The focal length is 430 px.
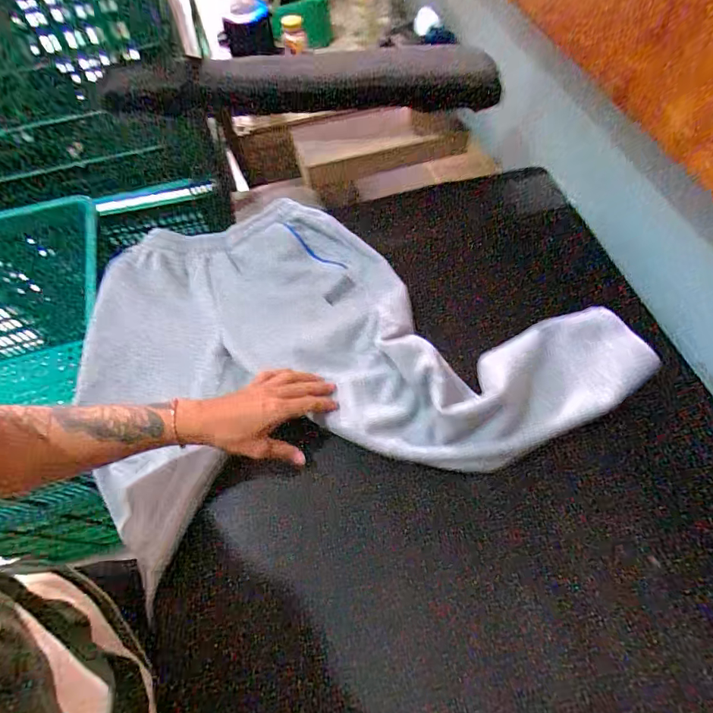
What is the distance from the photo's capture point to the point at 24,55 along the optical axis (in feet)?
2.027

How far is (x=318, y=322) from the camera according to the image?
651 mm

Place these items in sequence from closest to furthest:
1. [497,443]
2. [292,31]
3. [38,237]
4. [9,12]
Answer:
[497,443] → [9,12] → [38,237] → [292,31]

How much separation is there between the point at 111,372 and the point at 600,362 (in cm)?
65.0

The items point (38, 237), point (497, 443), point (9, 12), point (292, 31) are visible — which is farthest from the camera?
point (292, 31)

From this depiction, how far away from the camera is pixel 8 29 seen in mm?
595

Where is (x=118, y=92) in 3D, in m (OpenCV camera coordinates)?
(-0.386, -0.430, 0.706)

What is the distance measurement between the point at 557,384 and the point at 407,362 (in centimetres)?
19.0

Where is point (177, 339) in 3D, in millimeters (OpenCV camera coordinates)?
(-263, -25, 636)

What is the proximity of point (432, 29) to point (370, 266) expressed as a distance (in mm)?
689

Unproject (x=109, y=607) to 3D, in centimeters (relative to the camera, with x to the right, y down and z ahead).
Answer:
(-27.9, 28.4, 49.0)

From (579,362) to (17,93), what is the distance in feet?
2.991

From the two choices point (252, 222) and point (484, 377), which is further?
point (252, 222)

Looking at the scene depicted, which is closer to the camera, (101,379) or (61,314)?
(101,379)

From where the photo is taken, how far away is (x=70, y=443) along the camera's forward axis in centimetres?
40.3

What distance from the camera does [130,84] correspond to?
0.691 m

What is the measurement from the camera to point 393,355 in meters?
0.549

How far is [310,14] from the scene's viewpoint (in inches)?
42.63

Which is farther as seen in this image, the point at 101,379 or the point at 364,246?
the point at 364,246

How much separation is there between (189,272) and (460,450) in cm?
50.5

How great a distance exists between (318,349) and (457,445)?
0.234 meters

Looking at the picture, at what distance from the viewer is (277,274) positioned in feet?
2.274

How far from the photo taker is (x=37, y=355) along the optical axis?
1030 mm
